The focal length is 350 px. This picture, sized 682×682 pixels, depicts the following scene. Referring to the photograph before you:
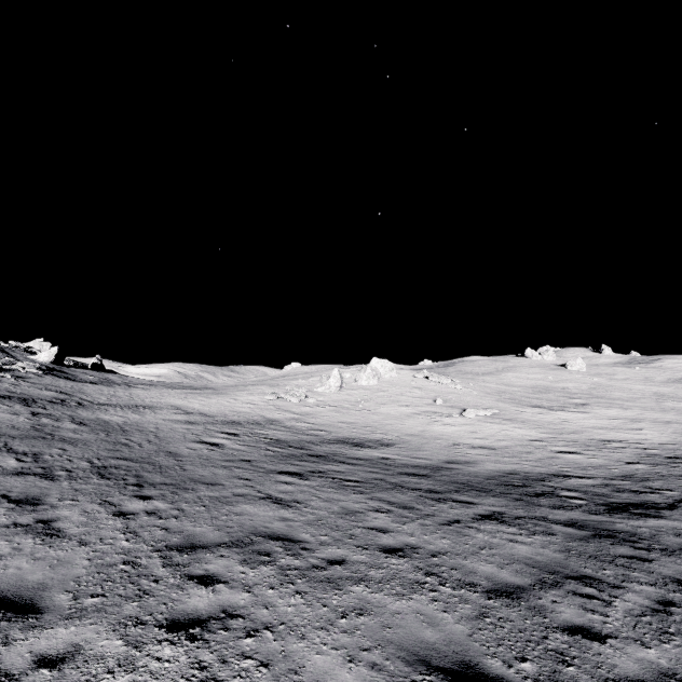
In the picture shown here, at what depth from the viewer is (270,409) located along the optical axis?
27854mm

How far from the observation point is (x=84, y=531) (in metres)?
6.66

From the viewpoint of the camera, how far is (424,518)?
362 inches

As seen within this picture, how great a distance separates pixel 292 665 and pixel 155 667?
1.53 m

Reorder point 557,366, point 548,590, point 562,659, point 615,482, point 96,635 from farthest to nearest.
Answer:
1. point 557,366
2. point 615,482
3. point 548,590
4. point 562,659
5. point 96,635

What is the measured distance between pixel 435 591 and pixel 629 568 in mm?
4773

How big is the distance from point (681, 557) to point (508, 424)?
20.0 metres

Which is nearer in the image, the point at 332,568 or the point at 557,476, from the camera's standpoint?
the point at 332,568

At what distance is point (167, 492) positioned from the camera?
9161 mm

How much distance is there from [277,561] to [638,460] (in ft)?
69.2

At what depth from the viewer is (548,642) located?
4.84m

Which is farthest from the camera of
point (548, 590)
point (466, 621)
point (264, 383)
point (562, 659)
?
point (264, 383)

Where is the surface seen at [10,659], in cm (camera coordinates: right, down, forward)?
(-362, 350, 376)

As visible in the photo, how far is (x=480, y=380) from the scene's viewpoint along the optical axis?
49620mm

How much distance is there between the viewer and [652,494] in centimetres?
1299

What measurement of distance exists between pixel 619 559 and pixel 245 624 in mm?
8179

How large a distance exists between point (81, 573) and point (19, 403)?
61.7 feet

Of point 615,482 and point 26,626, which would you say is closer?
point 26,626

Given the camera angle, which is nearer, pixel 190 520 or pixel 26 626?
pixel 26 626

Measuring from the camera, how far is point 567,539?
8663 millimetres

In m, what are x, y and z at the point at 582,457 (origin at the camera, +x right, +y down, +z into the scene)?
(13.29, 6.46, 18.99)

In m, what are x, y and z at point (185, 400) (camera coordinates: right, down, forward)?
(-12.57, 4.92, 27.81)

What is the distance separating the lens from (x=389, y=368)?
40.4 meters
